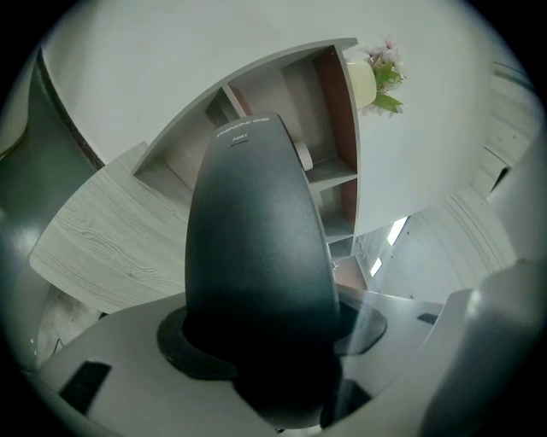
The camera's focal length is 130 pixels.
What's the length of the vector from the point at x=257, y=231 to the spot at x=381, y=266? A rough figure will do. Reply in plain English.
Roughly 458 cm.
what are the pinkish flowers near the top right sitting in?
a cream coloured pot
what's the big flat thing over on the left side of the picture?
it's a pale surface with a wood grain pattern.
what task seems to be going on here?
can't really tell from this photo
